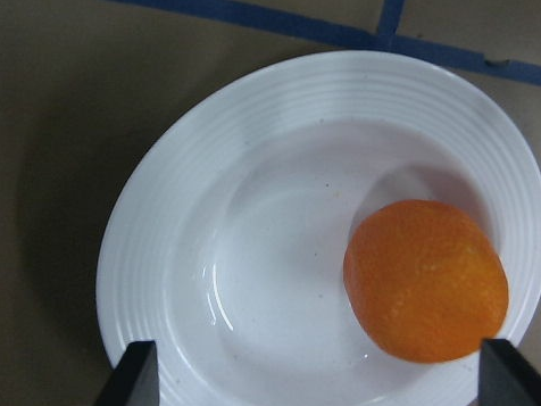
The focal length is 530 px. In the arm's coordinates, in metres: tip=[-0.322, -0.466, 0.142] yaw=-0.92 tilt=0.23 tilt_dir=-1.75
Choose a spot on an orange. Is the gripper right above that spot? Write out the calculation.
Orange: pixel (424, 279)
Where the gripper would land: (266, 232)
Gap right in the picture ≈ 0.060 m
Gap up in the picture ≈ -0.007 m
Picture right, in the arm's axes = (cos(yaw), sin(yaw)) = (cos(-0.92), sin(-0.92)) = (0.606, -0.796)
Picture up, in the arm's axes = (-sin(yaw), cos(yaw)) = (0.796, 0.606)
Move = gap right × picture right + gap up × picture up = 0.060 × (0.606, -0.796) + (-0.007) × (0.796, 0.606) = (0.031, -0.052) m
New position = tip + move = (-0.322, -0.466) + (0.031, -0.052) = (-0.291, -0.518) m
Distance to move = √(0.031² + (-0.052)²) = 0.061 m
Lined up (within 0.02 m)? 0.061 ≥ 0.02, so no
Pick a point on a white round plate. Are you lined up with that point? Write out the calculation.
White round plate: pixel (235, 218)
Where the gripper would land: (266, 232)
Gap right in the picture ≈ -0.015 m
Gap up in the picture ≈ 0.009 m
Picture right, in the arm's axes = (cos(yaw), sin(yaw)) = (cos(-0.92), sin(-0.92)) = (0.606, -0.796)
Picture up, in the arm's axes = (-sin(yaw), cos(yaw)) = (0.796, 0.606)
Move = gap right × picture right + gap up × picture up = -0.015 × (0.606, -0.796) + 0.009 × (0.796, 0.606) = (-0.002, 0.017) m
New position = tip + move = (-0.322, -0.466) + (-0.002, 0.017) = (-0.324, -0.449) m
Distance to move = √((-0.002)² + 0.017²) = 0.017 m
Lined up (within 0.02 m)? 0.017 < 0.02, so yes
